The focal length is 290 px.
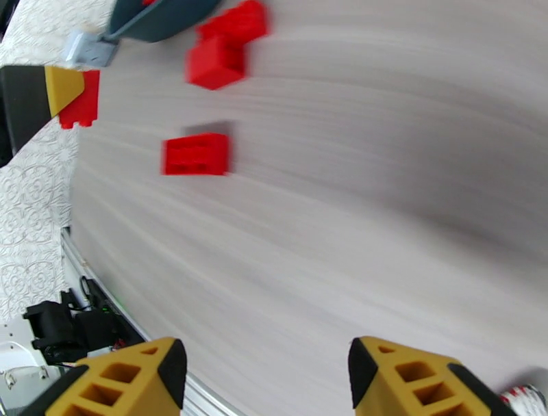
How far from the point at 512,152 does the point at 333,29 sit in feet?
0.466

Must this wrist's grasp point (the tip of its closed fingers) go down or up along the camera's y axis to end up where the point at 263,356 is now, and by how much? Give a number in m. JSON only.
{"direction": "down", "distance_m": 0.071}

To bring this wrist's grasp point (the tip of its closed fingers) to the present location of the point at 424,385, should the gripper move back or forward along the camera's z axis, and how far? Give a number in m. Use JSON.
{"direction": "back", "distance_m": 0.035}

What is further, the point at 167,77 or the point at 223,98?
the point at 167,77

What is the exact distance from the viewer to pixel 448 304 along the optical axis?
13.8 centimetres

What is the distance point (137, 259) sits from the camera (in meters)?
0.316

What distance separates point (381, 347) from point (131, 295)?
0.343 m

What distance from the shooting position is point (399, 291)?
0.156m

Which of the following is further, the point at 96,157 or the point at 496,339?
the point at 96,157

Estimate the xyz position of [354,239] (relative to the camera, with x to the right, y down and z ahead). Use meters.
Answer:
(0.050, 0.018, 0.172)

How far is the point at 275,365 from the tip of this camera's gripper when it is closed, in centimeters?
14.2

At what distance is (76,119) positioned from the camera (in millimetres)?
158

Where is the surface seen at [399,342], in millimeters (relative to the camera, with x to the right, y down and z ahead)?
(80, 83, 155)

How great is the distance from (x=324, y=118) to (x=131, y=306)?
33.0 centimetres

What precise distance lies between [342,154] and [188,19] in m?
0.207

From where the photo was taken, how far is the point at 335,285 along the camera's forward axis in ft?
0.589

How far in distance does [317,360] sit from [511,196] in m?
0.170

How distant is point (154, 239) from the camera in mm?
290

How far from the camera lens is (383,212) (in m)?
0.160

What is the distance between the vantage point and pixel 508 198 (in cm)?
11.6

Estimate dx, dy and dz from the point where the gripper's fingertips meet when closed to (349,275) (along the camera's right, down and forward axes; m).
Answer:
(0.046, -0.009, 0.084)

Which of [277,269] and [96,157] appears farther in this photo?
[96,157]

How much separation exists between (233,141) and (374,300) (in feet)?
0.508

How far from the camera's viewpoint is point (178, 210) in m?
0.263

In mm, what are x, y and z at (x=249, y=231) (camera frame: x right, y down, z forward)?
(-17, 15, 217)

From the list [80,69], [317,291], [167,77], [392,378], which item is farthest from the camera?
[80,69]

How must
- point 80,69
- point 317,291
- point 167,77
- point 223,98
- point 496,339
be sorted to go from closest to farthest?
1. point 496,339
2. point 317,291
3. point 223,98
4. point 167,77
5. point 80,69
